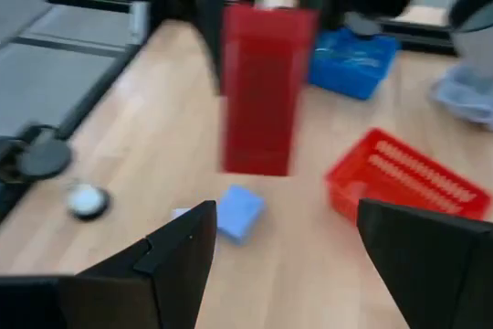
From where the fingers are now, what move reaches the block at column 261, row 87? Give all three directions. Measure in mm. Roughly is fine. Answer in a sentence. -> Relative to the gripper's fingertips, the block at column 261, row 87 is positioned 11 millimeters to the left, 45 millimeters up and 3 millimeters forward.
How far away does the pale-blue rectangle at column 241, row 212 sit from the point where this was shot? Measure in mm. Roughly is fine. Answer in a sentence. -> By my estimate, the pale-blue rectangle at column 241, row 212 is 337 millimeters from the camera.
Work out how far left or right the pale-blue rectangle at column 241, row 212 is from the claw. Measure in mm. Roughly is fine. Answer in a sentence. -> The left/right gap between the gripper fingers and the pale-blue rectangle at column 241, row 212 measures 35 millimeters to the left.
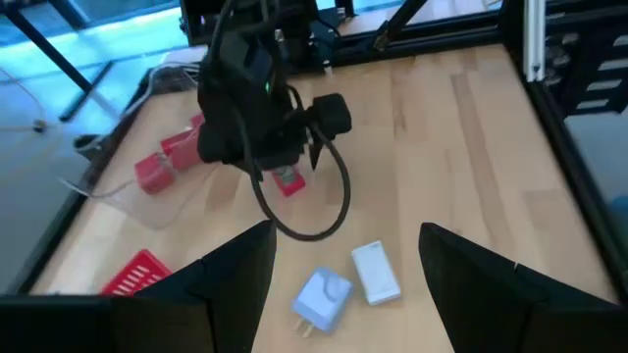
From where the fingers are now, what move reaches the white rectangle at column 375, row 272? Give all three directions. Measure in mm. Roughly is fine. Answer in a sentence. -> Relative to the gripper's fingertips, the white rectangle at column 375, row 272 is positioned 52 millimeters to the right, 155 millimeters down and 191 millimeters forward.
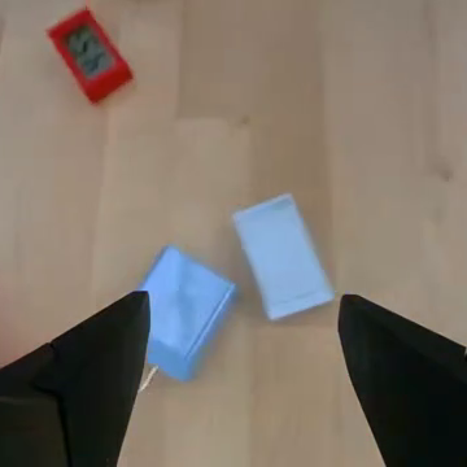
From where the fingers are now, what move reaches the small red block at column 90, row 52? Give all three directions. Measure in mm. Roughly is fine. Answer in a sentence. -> Relative to the gripper's fingertips, the small red block at column 90, row 52 is positioned 89 millimeters to the left, 77 millimeters up and 215 millimeters forward.
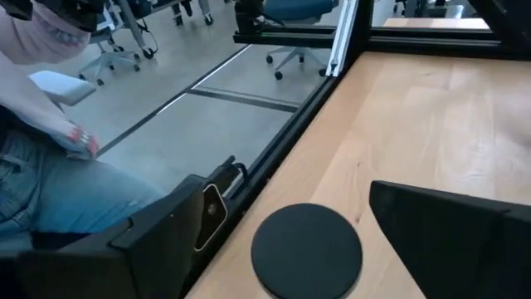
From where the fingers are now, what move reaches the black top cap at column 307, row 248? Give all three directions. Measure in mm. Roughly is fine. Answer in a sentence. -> Relative to the gripper's fingertips, the black top cap at column 307, row 248 is positioned 7 millimeters to the right, 22 millimeters down and 6 millimeters back.
